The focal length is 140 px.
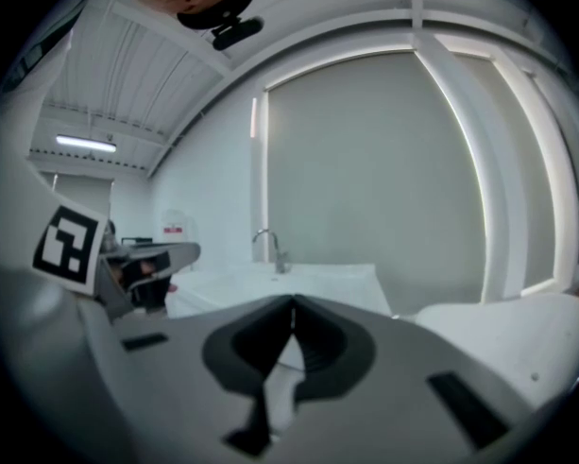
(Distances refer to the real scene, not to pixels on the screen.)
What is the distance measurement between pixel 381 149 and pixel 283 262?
87.5 cm

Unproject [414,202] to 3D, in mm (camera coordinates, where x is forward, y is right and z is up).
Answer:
(614, 680, 156)

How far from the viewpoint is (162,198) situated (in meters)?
2.062

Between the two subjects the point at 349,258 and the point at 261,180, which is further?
the point at 261,180

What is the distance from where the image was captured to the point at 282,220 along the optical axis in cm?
101.8

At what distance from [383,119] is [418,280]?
3.259 feet

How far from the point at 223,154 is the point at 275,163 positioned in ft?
1.721

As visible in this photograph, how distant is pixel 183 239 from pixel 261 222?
103.0 cm

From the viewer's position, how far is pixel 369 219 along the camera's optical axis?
74.0 cm

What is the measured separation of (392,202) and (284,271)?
27.91 inches

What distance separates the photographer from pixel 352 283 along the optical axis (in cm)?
54.2

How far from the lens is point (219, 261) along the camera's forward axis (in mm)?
1150

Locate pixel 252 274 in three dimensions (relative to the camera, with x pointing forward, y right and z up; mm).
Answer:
(771, -207, -240)

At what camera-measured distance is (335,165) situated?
2.690ft

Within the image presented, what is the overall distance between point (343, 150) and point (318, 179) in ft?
0.799

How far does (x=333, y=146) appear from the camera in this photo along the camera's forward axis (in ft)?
2.680

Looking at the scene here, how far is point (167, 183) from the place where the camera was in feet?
6.380

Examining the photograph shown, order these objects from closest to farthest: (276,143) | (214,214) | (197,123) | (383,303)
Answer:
(383,303) → (276,143) → (214,214) → (197,123)

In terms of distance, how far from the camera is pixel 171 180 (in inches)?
72.22

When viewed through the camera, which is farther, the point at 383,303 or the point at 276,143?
the point at 276,143

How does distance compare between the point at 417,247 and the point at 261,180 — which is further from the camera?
the point at 261,180

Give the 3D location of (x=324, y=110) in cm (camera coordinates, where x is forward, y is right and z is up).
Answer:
(82.6, 25.2, 89.2)

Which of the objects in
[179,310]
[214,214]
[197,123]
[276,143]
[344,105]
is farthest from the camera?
[197,123]
